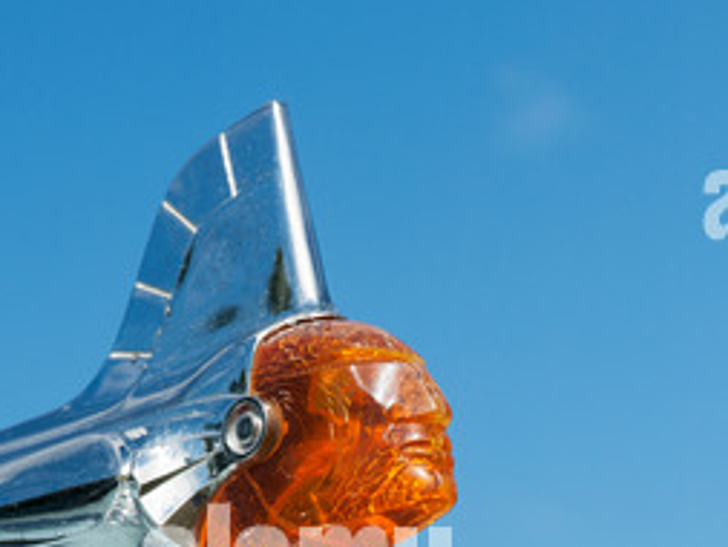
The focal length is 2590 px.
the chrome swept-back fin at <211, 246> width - 1.7 inches
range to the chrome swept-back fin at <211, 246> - 22.9 inches
